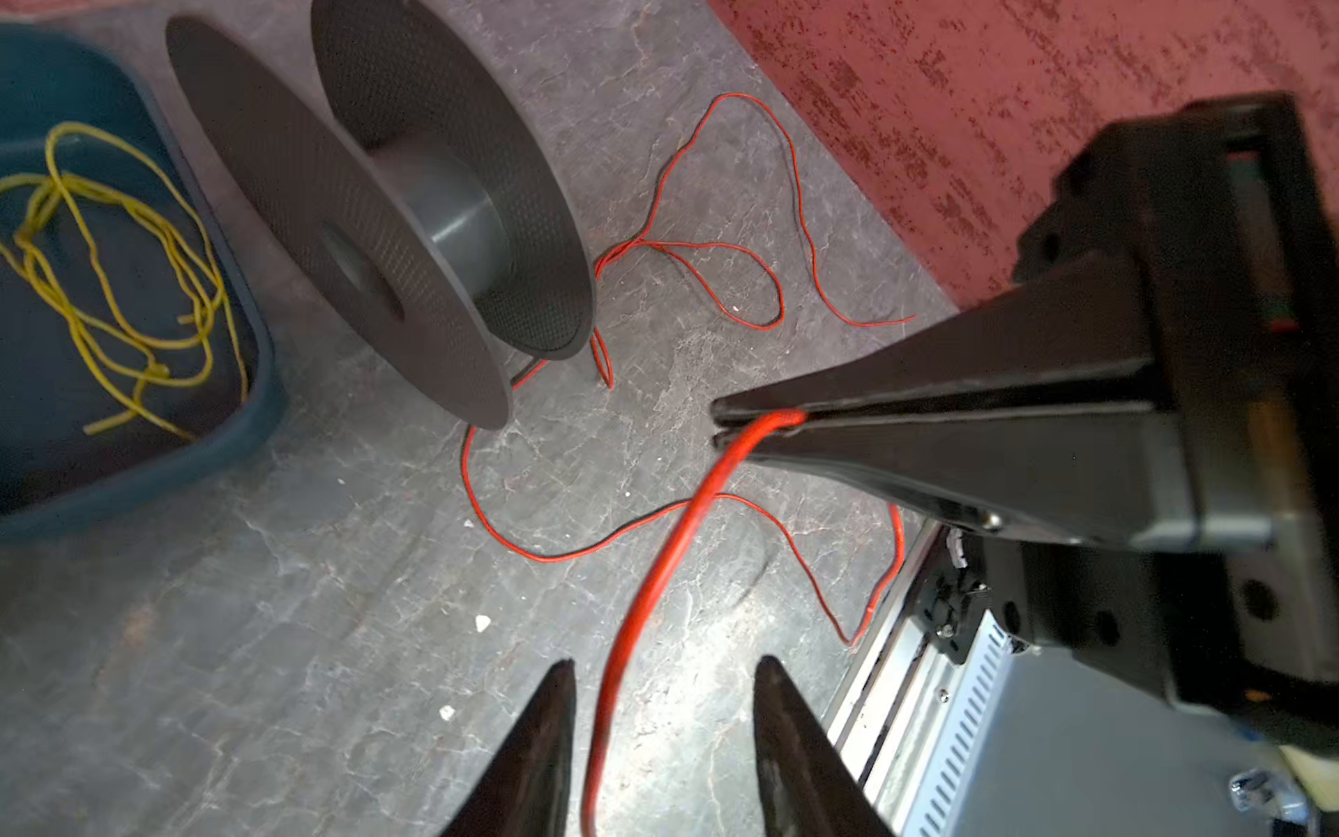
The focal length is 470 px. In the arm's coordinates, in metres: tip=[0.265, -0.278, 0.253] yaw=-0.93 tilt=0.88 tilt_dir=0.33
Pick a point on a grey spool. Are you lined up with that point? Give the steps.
Grey spool: at (425, 190)
Spot straight below the gripper: (527, 631)
Gap right in the picture ~ -0.080 m
Gap up in the picture ~ 0.188 m
Picture right, in the arm's axes = (cos(yaw), sin(yaw)) = (cos(-0.93), sin(-0.93)) = (0.598, -0.802)
Picture up, in the arm's axes = (-sin(yaw), cos(yaw)) = (0.802, 0.598)
Move = gap right * picture right + gap up * picture up = -0.080 * (0.598, -0.802) + 0.188 * (0.802, 0.598) = (0.103, 0.177) m
Target = tip + move = (0.265, -0.278) + (0.103, 0.177) = (0.368, -0.101) m
Distance to move = sqrt(0.103**2 + 0.177**2) = 0.205 m
Lined up (within 0.02 m)? 0.205 >= 0.02, so no
